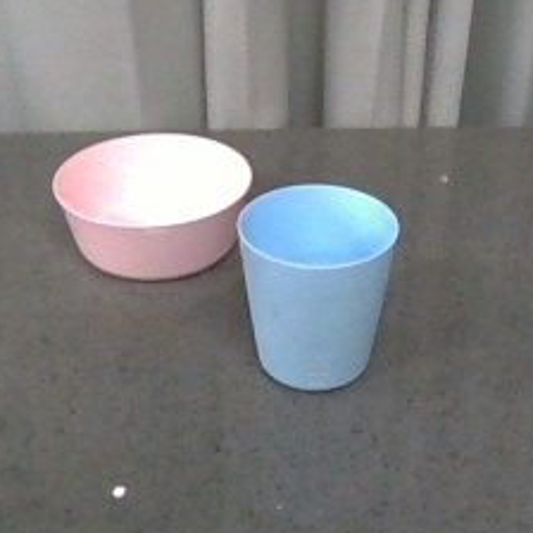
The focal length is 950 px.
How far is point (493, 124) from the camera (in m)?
0.769
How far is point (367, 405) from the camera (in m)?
0.470
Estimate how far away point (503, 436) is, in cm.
45.1
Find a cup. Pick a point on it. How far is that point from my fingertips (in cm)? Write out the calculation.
Where the fingertips would meet: at (329, 505), depth: about 10.0 cm
Cup: at (315, 243), depth: about 49.7 cm
Forward = object depth - fingertip depth = 49.7 - 10.0 = 39.7 cm
Right of the fingertips: about 2.3 cm
Down from the fingertips: about -4.8 cm
Total distance = sqrt(forward^2 + right^2 + down^2) = sqrt(39.7^2 + 2.3^2 + (-4.8)^2) = 40.1 cm
